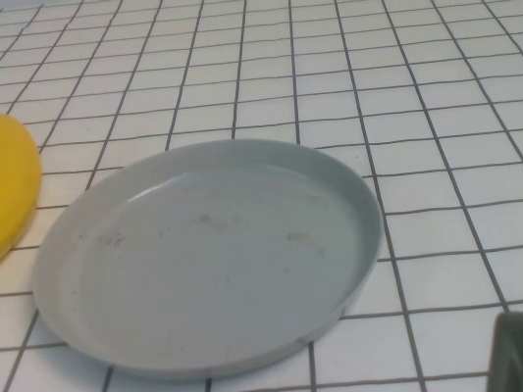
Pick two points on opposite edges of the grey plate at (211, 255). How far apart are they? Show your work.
Actual size ≈ 18.3 cm
Edges: (33, 289), (382, 231)
Apparent size = √((382 - 33)² + (289 - 231)²) = 354 px
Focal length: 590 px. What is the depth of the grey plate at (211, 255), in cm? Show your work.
Depth = focal length · actual size / apparent size = 590 · 18.3 / 354 = 30.5 cm
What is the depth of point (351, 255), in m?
0.325
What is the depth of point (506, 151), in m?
0.390
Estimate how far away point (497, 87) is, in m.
0.454
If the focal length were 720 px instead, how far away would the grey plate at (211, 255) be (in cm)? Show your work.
Depth = focal length · actual size / apparent size = 720 · 18.3 / 354 = 37.2 cm
